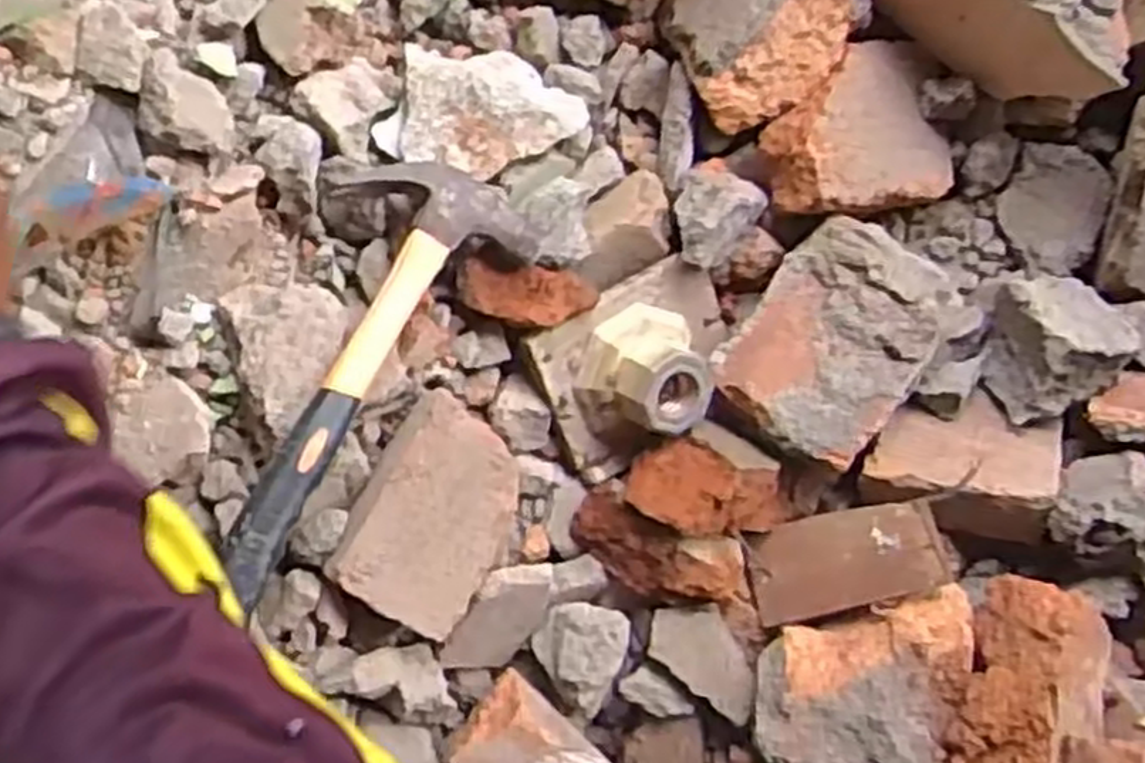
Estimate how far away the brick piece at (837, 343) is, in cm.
66.9
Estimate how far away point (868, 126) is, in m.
0.665
